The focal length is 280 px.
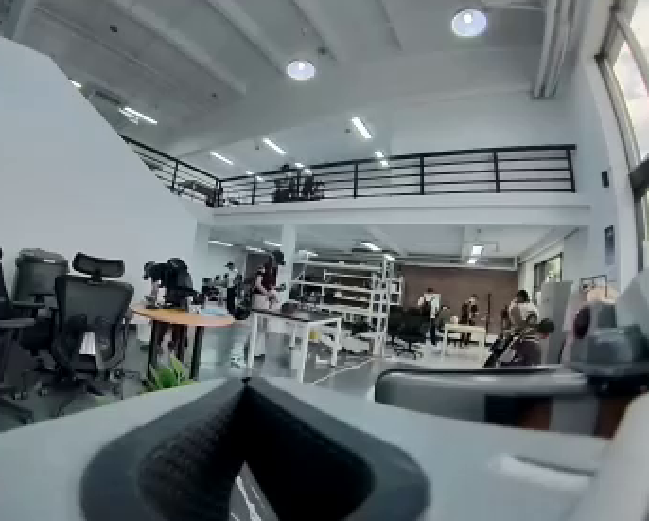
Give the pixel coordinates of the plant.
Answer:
(169,376)

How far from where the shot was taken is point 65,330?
54.14 inches

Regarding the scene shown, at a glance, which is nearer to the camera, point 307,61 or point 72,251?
point 72,251

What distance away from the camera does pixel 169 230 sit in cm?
422.6

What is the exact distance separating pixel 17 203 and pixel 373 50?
674.8 centimetres

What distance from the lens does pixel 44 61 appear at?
78.64 inches

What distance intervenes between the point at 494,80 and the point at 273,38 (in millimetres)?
4489

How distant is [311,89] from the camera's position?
6120 mm

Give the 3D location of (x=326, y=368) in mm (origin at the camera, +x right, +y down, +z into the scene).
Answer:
(66, 1548, 4068)

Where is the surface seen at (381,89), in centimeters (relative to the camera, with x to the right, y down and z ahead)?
(134.8, -355.3, 563.4)

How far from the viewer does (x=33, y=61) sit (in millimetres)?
1855

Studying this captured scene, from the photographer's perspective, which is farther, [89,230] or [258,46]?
[258,46]

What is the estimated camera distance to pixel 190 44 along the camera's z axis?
4.674 meters

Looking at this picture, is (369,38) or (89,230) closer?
(89,230)

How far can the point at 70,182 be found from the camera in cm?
258.1

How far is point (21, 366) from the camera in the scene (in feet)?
3.437

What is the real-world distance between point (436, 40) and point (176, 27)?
521.9cm

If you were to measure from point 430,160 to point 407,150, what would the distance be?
798 mm
